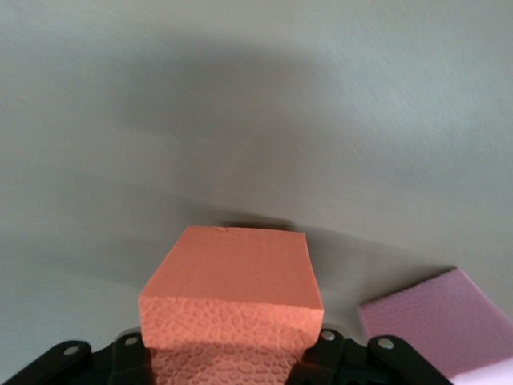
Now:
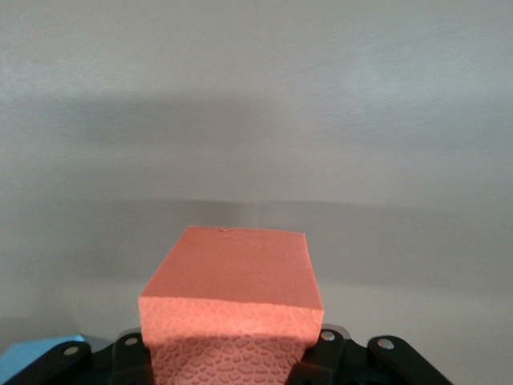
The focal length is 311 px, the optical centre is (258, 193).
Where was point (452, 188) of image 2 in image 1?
[82, 172]
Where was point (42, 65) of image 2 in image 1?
out of view
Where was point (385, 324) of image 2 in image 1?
[31, 321]
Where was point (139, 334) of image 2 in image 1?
on the gripper
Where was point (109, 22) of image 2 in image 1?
out of view
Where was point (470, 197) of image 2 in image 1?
[107, 189]
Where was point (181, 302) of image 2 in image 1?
moved
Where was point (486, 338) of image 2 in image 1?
hidden
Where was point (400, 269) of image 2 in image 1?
[37, 260]
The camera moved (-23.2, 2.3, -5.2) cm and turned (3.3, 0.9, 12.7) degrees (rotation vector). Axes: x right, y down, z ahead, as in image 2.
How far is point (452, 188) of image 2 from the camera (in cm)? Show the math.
In image 1: (82, 172)
Lens distortion: small
Corrected for the turn = (82, 172) rotated by (-3.3, -0.9, -12.7) degrees = (77, 230)
Shift in x = 77 − 452 = -375 px
Pixels from centre = 77 − 258 = -181 px
Depth = (focal length × move right − pixels from centre × move ahead) ÷ shift = (311 × (-23.2) − (-181) × (-5.2)) ÷ (-375) = (-7215.2 − 941.2) ÷ (-375) = -8156.4 ÷ (-375) = 21.8 cm
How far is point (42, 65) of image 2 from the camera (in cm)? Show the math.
In image 1: out of view, so can't triangulate
Depth by eye ≈ 19.7 cm
